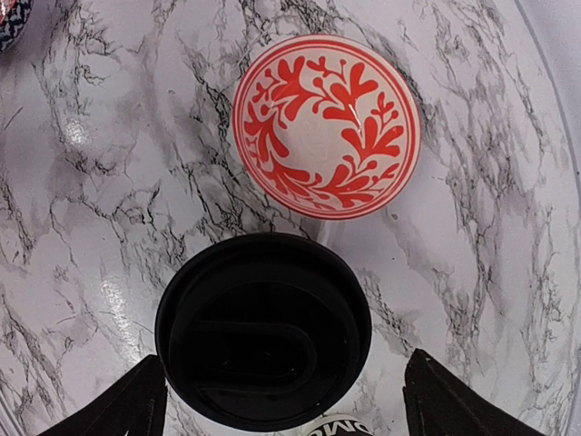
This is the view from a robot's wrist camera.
Input: In terms of distance to the camera, which is greater: pixel (465,319) or pixel (173,306)?
Output: Pixel (465,319).
Input: Depth to pixel (54,241), please. Answer in m. No need to be exact.
Output: Estimated at 0.21m.
Input: Find the distance between pixel (508,391) and the camera. Answer in m. No need to be exact.
Output: I'd estimate 0.26m.
Input: When you look at this picture and think about how far things are from the camera, which would you say is nearer, pixel (345,413) or pixel (34,220)?
Output: Should be pixel (34,220).
Input: What's the depth of pixel (126,283) in this frame (m)? No need to be exact.
Output: Looks like 0.22m.
Input: What's the distance between pixel (465,319) and pixel (508,391) (m)? No need to be exact.
Output: Looks like 0.14m.
Input: What's the straight distance from pixel (54,241) over to pixel (34,220) (m)? No need to be exact.
Output: Straight line: 0.03m.
